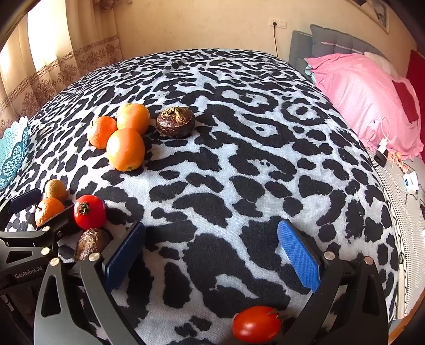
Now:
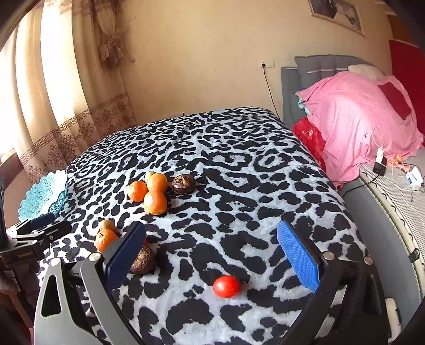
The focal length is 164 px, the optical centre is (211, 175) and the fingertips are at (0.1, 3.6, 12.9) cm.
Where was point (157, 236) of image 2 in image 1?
[125, 212]
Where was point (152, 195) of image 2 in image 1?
[120, 136]
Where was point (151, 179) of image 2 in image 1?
[124, 111]
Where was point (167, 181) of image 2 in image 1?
[149, 117]
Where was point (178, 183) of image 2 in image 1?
[167, 119]
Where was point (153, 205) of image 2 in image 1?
[121, 153]
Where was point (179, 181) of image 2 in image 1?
[169, 116]
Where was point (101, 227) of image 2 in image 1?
[47, 191]
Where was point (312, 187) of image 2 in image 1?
[357, 160]
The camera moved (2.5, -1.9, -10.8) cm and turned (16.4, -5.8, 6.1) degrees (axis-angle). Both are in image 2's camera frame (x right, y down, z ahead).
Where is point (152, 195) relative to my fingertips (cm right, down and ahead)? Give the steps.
Same point in image 1: (120, 136)
Lens distortion: too large to triangulate
Depth by eye ≈ 24.3 cm
Right of the camera ≈ -9.2 cm
Down from the camera ≈ 3.2 cm
Offset = (right, down, depth) - fingertips = (-9.2, 3.2, 24.3) - (0.1, 3.6, 12.9) = (-9.3, -0.4, 11.4) cm
Would closing now pinch that exact spot? no
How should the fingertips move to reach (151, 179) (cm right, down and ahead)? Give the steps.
Same point in image 1: (124, 111)
Lens distortion: too large to triangulate
Depth by eye ≈ 27.6 cm
Right of the camera ≈ -10.6 cm
Down from the camera ≈ 0.7 cm
Offset = (right, down, depth) - fingertips = (-10.6, 0.7, 27.6) - (0.1, 3.6, 12.9) = (-10.7, -2.9, 14.7) cm
Would closing now pinch that exact spot? no
